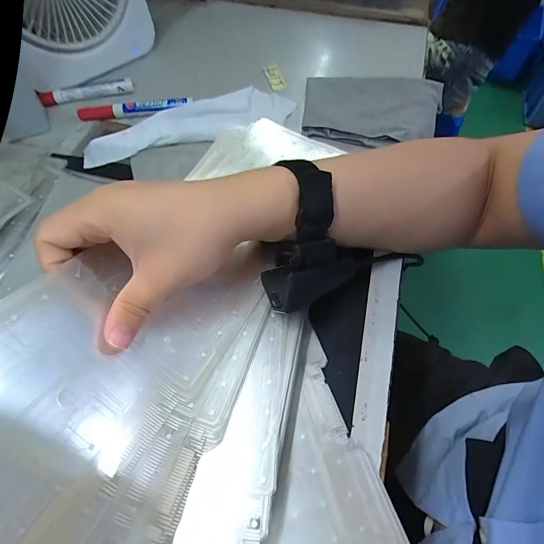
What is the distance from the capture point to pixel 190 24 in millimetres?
622

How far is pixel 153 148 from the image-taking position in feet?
1.307

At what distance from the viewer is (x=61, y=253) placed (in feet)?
0.670

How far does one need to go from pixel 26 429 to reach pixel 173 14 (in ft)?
2.282

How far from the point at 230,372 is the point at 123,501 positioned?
87 millimetres

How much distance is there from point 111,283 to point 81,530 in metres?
0.133

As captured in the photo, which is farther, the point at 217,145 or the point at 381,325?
the point at 217,145

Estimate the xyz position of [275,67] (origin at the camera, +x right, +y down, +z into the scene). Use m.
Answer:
(0.005, -0.289, 0.491)

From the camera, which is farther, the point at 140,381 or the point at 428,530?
the point at 428,530

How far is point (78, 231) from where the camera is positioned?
0.651 feet

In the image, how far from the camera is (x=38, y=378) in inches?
7.03

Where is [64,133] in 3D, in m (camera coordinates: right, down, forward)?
(-0.255, -0.171, 0.427)

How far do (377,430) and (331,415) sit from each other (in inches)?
1.35

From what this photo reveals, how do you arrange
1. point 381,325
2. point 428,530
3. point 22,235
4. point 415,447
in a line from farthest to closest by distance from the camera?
1. point 415,447
2. point 428,530
3. point 22,235
4. point 381,325

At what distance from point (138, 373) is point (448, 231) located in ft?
0.882

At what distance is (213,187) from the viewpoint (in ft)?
0.707

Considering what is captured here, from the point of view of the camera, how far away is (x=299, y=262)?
23.7 centimetres

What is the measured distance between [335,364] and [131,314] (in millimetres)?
154

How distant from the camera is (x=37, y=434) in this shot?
0.556 ft

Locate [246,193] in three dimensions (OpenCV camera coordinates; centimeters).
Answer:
(-1.6, -5.0, 22.1)

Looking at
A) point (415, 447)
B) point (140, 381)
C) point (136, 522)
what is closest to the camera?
point (136, 522)

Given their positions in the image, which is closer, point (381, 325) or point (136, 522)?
point (136, 522)

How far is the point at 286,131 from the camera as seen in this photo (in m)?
0.373
